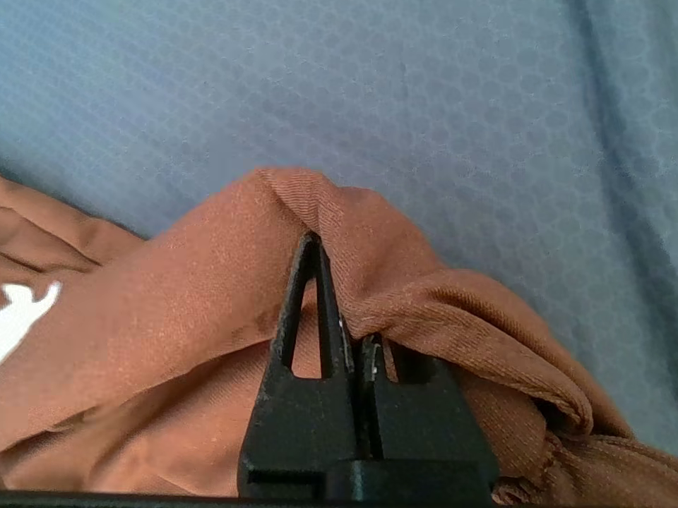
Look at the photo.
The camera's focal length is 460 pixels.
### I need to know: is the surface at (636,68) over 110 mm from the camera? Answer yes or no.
Yes

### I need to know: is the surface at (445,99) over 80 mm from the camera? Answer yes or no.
Yes

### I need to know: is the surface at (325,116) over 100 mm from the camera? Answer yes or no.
Yes

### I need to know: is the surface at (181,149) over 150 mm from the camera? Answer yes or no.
Yes

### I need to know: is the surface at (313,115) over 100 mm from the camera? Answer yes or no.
Yes

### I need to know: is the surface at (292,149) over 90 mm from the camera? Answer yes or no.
Yes

